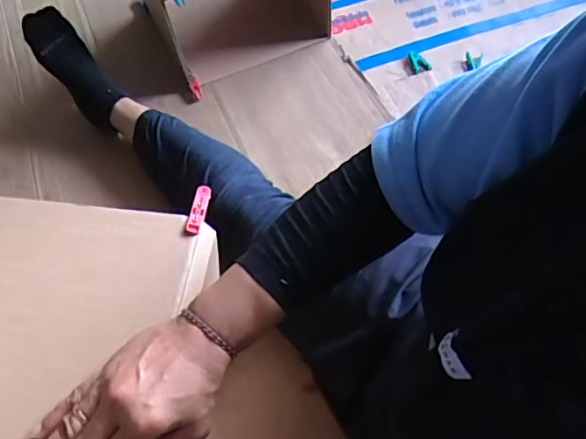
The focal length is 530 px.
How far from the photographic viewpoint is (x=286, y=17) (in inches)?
46.76

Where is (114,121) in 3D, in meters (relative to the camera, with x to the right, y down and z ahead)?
(-0.278, -0.152, 0.820)

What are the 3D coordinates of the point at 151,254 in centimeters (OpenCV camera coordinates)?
(-12.2, 3.1, 45.4)

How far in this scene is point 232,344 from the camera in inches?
14.76

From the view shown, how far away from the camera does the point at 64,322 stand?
1.370ft

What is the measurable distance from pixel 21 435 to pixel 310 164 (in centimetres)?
55.7

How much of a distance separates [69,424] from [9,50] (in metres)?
0.836

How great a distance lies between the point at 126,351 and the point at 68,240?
0.441ft

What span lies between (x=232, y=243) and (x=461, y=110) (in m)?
0.465

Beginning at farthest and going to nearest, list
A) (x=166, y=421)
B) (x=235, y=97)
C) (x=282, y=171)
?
(x=235, y=97), (x=282, y=171), (x=166, y=421)

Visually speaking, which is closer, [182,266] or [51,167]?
[182,266]

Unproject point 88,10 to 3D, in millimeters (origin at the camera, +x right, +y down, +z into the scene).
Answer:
(-392, -402, 1012)

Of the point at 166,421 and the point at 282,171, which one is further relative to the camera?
the point at 282,171

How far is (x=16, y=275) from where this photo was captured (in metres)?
0.441

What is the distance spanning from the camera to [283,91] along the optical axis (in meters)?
0.917

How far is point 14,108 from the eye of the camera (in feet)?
3.035

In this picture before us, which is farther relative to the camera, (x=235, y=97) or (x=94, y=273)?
(x=235, y=97)

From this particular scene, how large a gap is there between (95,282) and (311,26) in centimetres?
98.3

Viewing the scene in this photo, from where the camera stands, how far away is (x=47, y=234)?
461mm

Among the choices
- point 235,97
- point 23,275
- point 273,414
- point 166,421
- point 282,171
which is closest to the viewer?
point 166,421

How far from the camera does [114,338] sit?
416 millimetres

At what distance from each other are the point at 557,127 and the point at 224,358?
25.8 cm

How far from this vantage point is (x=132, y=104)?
80.8 cm
